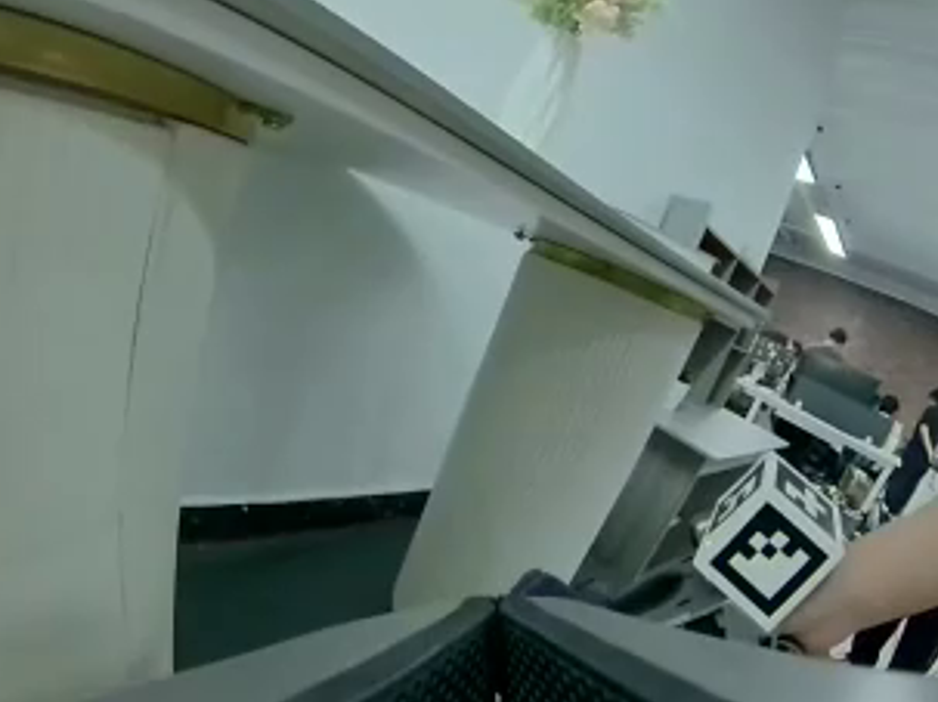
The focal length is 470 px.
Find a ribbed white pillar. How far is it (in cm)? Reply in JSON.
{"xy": [580, 363], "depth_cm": 57.9}
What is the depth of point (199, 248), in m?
0.25
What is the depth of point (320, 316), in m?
0.77
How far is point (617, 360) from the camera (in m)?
0.57
